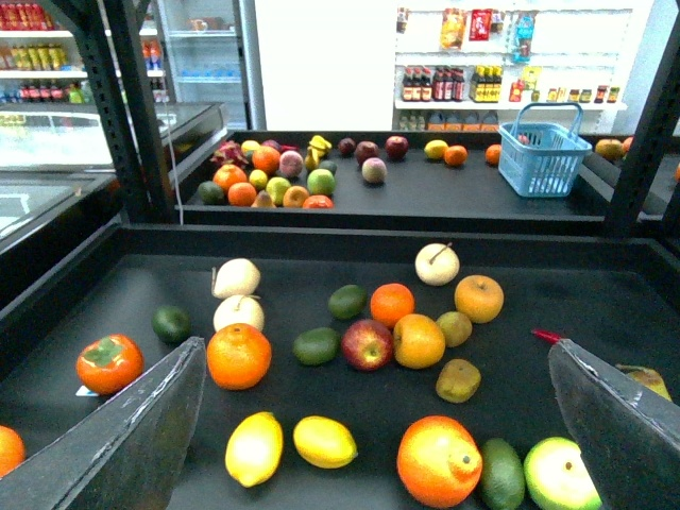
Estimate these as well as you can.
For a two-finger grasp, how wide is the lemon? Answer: 3.1 inches.
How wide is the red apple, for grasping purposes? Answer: 3.1 inches.
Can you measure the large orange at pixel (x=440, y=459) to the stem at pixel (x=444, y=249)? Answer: 18.2 inches.
